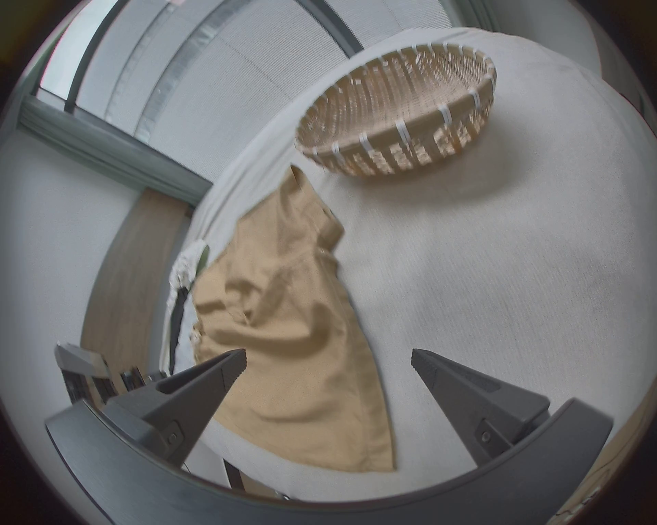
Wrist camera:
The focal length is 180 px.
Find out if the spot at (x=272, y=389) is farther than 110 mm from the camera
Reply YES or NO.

YES

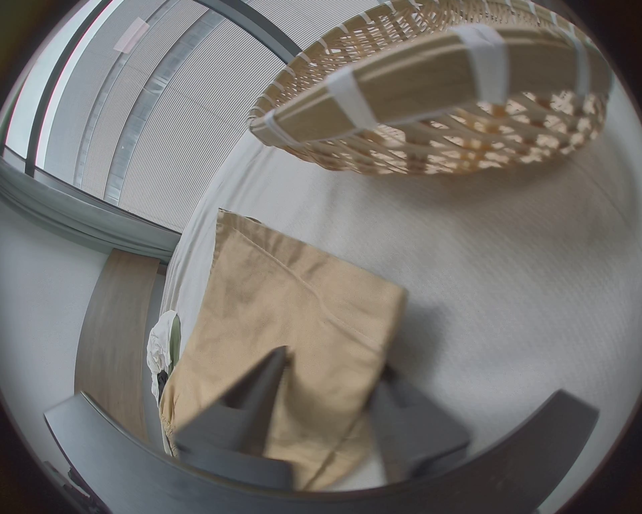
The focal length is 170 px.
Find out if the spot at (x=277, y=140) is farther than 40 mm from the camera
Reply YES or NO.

YES

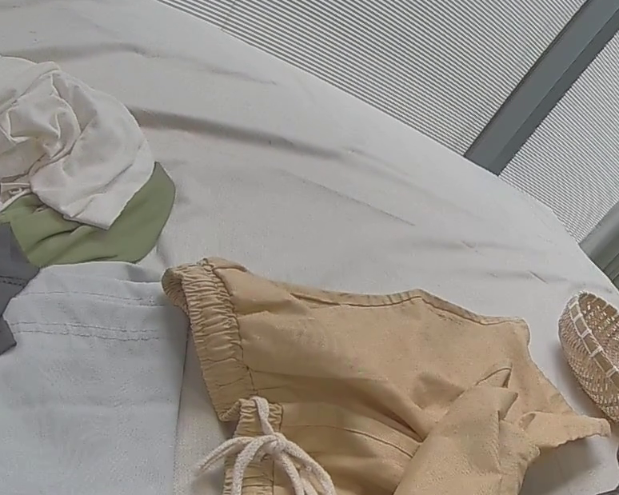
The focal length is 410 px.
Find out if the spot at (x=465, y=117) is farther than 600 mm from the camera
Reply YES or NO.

YES

